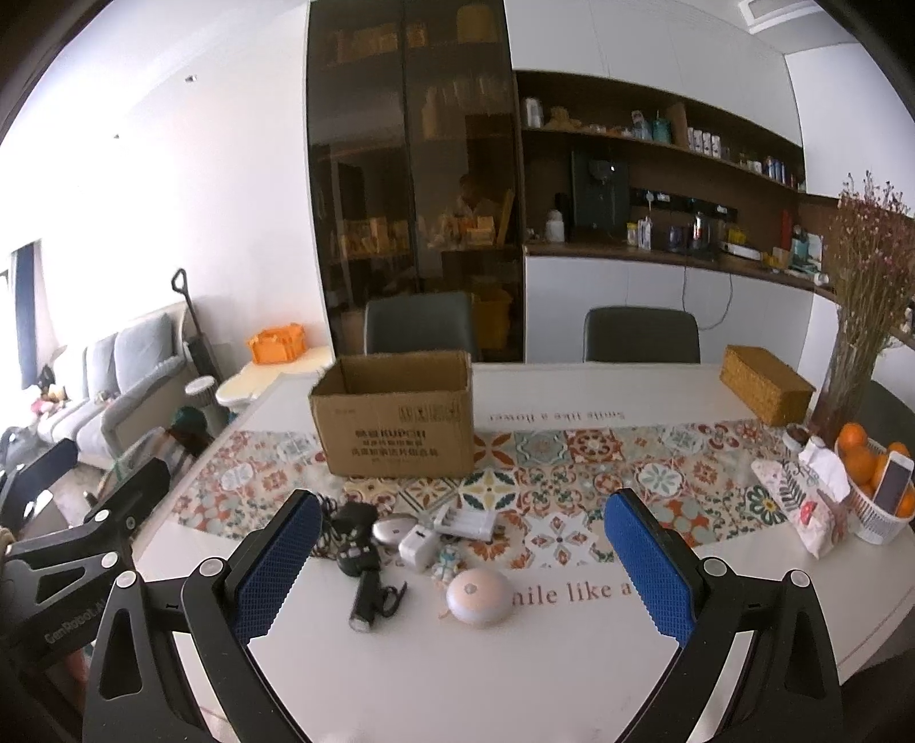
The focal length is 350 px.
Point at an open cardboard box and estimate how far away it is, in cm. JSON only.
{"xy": [395, 418], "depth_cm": 47.3}
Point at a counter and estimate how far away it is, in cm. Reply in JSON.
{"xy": [572, 675], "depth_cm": 25.3}
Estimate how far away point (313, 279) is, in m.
1.701
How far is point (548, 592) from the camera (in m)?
0.347
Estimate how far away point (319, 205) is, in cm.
121.8
